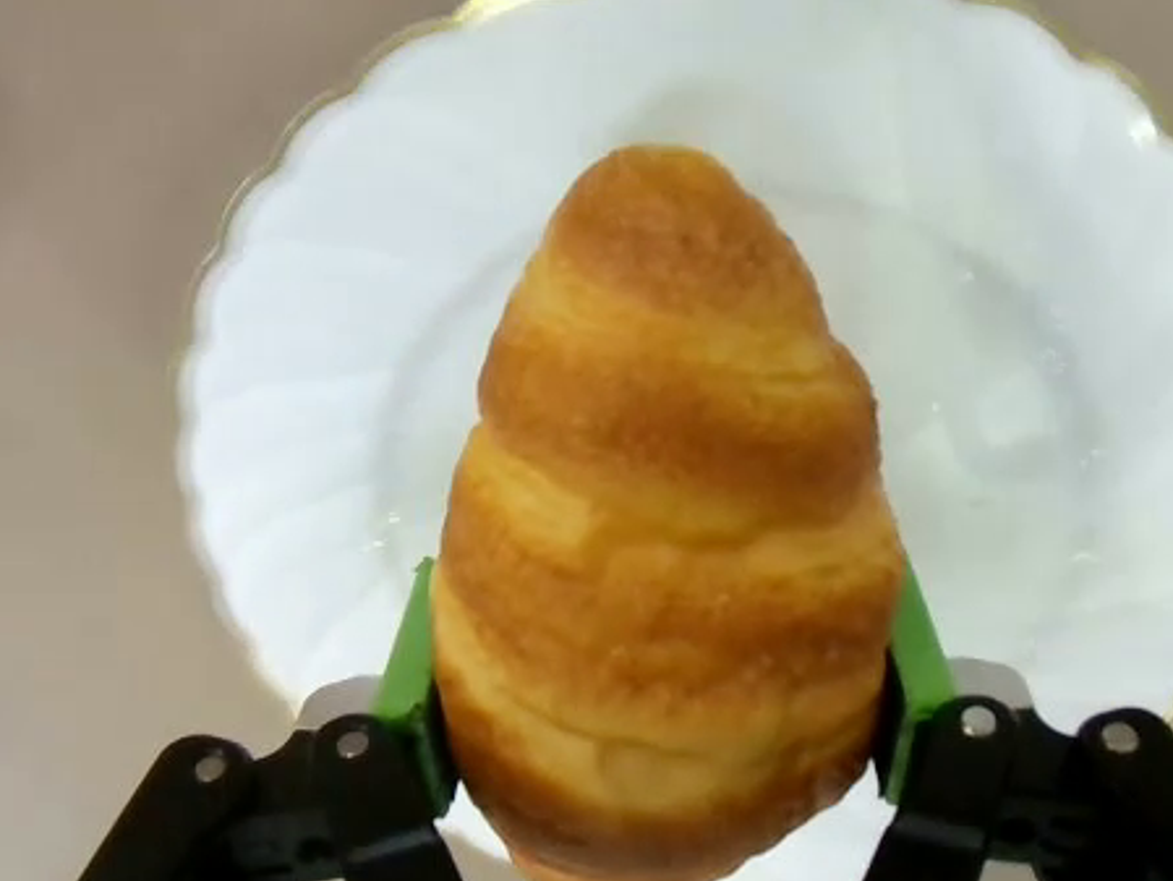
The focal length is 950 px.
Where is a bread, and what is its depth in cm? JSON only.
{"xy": [659, 511], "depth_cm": 9.9}
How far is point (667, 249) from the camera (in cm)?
10.0
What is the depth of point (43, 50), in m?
0.158
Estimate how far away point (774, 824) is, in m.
0.104
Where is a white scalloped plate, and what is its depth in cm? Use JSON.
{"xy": [1090, 354], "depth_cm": 15.1}
